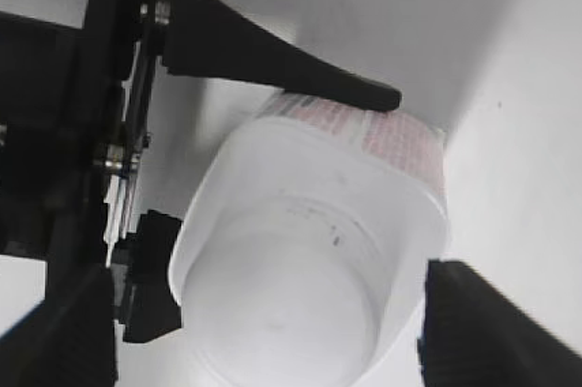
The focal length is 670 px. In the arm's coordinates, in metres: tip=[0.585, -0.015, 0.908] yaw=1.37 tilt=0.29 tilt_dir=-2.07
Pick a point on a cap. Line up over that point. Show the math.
Cap: at (281, 314)
Where the gripper would land: (270, 312)
Gap right in the picture ≈ 0.002 m
Gap up in the picture ≈ 0.000 m
Picture right, in the arm's axes = (cos(yaw), sin(yaw)) = (cos(1.37), sin(1.37)) = (0.199, 0.980)
Picture up, in the arm's axes = (-sin(yaw), cos(yaw)) = (-0.980, 0.199)
Move = gap right × picture right + gap up × picture up = 0.002 × (0.199, 0.980) + 0.000 × (-0.980, 0.199) = (0.000, 0.002) m
Target = tip + move = (0.585, -0.015) + (0.000, 0.002) = (0.585, -0.013) m
Distance to move = √(0.000² + 0.002²) = 0.002 m
Lined up before the move (within 0.02 m)? 0.002 < 0.02, so yes
